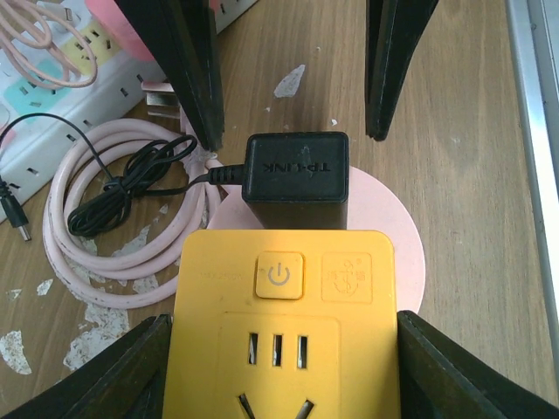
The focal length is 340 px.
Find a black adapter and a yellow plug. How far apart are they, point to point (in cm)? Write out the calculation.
Black adapter: at (295, 172), depth ≈ 11.2 cm
Yellow plug: at (284, 325), depth ≈ 8.6 cm
Offset across the image ≈ 4.2 cm
Depth offset = 11.2 - 8.6 = 2.6 cm
Total distance = sqrt(offset across the image^2 + depth offset^2) = sqrt(4.2^2 + 2.6^2) = 4.9 cm
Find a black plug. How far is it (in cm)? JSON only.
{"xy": [14, 211], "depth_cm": 20.0}
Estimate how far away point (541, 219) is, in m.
0.175
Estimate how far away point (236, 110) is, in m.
0.215
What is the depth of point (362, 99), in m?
0.208
